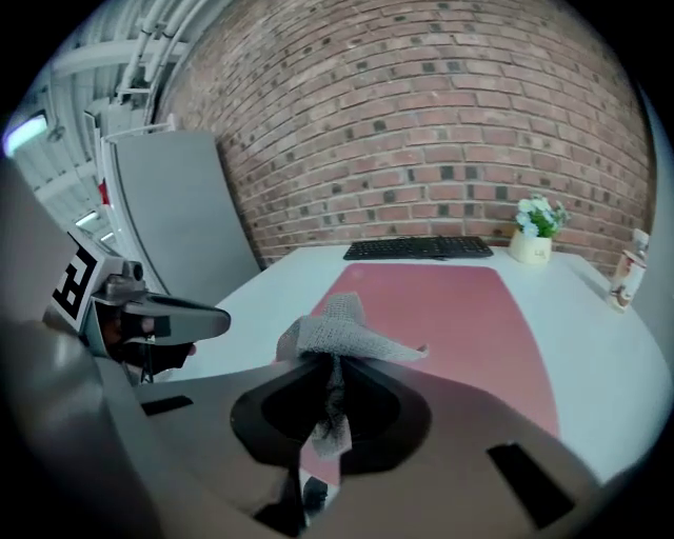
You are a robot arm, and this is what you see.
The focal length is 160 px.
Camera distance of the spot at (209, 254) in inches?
24.4
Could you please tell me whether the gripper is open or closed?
Closed on something.
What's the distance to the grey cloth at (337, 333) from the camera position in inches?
3.9
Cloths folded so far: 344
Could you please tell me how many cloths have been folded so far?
344 cloths
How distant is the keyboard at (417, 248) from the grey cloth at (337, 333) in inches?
16.5
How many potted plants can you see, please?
There is one potted plant.
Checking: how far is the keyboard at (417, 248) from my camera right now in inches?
16.9
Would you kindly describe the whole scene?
A gripper is holding a piece of grey cloth above a white table with a pink mat on it. A black keyboard, a potted plant with pale flowers and a bottle are also on the table. Behind it is a brick wall, with a tall grey panel or cabinet to the left.
